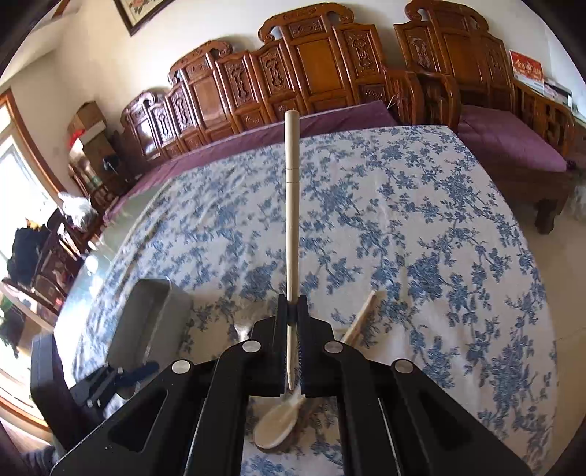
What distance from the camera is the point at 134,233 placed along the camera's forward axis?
1.972 feet

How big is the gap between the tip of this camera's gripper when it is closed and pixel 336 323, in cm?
14.2

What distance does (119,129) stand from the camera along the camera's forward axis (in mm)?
1413

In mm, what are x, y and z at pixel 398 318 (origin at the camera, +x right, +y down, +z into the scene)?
(121, 81, 226)

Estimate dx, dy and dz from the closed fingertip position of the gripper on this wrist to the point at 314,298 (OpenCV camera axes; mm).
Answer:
(28, 29, 152)

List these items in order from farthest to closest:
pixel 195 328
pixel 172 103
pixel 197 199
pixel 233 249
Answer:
pixel 172 103
pixel 197 199
pixel 233 249
pixel 195 328

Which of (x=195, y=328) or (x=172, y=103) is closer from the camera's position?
(x=195, y=328)

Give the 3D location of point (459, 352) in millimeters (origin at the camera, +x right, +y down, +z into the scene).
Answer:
(182, 113, 173)

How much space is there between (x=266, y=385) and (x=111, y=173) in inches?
84.02

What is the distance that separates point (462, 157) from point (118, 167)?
2.198 metres

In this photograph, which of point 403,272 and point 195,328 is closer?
point 403,272

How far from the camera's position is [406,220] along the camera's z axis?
30.8 cm

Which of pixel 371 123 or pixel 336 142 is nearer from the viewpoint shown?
pixel 336 142

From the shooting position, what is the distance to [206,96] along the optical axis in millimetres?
1133

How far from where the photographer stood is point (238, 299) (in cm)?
31.6

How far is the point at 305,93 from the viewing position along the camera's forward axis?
101.1cm

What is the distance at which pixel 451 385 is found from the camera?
0.155 metres

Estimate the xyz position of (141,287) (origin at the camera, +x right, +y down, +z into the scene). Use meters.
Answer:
(-0.279, 0.075, 0.348)

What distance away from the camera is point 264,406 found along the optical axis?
208 mm

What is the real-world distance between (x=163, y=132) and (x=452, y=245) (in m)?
1.848

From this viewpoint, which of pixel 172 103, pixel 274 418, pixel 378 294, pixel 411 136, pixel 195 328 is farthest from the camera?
pixel 172 103

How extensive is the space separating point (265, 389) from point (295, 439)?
0.191m

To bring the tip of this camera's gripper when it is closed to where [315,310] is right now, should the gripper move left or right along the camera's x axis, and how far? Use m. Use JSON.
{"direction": "right", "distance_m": 0.028}

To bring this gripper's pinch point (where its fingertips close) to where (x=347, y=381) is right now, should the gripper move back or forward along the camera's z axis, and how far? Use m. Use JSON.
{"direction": "back", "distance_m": 0.072}

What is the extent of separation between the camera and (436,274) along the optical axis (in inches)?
9.49

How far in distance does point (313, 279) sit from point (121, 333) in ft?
1.135

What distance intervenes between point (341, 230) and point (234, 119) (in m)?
1.228
